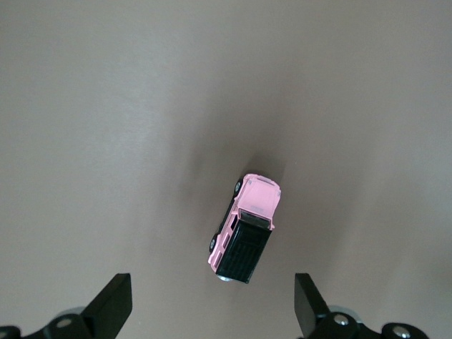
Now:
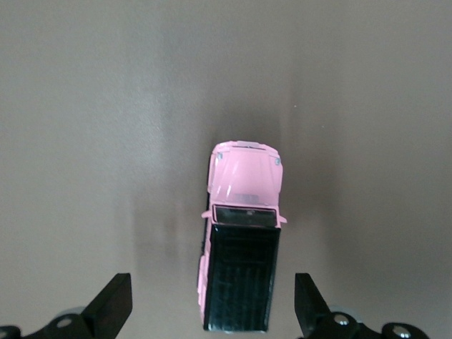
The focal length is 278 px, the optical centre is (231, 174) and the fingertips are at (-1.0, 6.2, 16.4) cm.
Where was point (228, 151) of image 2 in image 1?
[254, 181]
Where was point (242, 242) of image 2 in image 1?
[250, 233]
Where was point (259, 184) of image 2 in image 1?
[265, 204]
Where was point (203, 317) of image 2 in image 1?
[216, 267]
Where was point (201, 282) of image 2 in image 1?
[216, 248]
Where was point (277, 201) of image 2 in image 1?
[272, 215]
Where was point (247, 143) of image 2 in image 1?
[265, 178]
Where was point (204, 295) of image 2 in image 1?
[217, 256]
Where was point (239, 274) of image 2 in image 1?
[244, 249]
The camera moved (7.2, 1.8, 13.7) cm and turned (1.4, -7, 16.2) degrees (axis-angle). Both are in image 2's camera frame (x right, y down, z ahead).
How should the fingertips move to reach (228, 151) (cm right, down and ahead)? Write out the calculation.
Match in image 1: (254, 181)
Lens distortion: small
Corrected for the turn = (254, 181) rotated by (-1.4, 7, -16.2) degrees = (290, 176)
Shift in x = 290 - 228 = 62 px
Pixels from centre = 290 - 231 = 59 px
Depth = (focal length * move right - pixels from centre * move ahead) / shift = (278 * 7.2 - 59 * 13.7) / 62 = (2001.6 - 808.3) / 62 = 1193.3 / 62 = 19.2 cm
Right of the camera = (x - centre x) * depth / focal length = (228 - 231) * 19.2 / 278 = -0.2 cm
Down from the camera = (y - centre y) * depth / focal length = (151 - 174) * 19.2 / 278 = -1.6 cm
From the fingertips = (right, down, depth) - fingertips = (-0.2, -1.6, 19.2) - (-1.0, 6.2, 16.4) = (0.8, -7.8, 2.8) cm
Between the fingers? no
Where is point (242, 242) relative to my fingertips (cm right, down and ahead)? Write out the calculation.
Match in image 1: (250, 233)
Lens distortion: small
Corrected for the turn = (250, 233) rotated by (-1.4, 7, -16.2) degrees = (302, 229)
Shift in x = 302 - 242 = 60 px
Pixels from centre = 302 - 231 = 71 px
Depth = (focal length * move right - pixels from centre * move ahead) / shift = (278 * 7.2 - 71 * 13.7) / 60 = (2001.6 - 972.7) / 60 = 1028.9 / 60 = 17.1 cm
Right of the camera = (x - centre x) * depth / focal length = (242 - 231) * 17.1 / 278 = 0.7 cm
Down from the camera = (y - centre y) * depth / focal length = (242 - 174) * 17.1 / 278 = 4.2 cm
From the fingertips = (right, down, depth) - fingertips = (0.7, 4.2, 17.1) - (-1.0, 6.2, 16.4) = (1.7, -2.0, 0.7) cm
Between the fingers? no
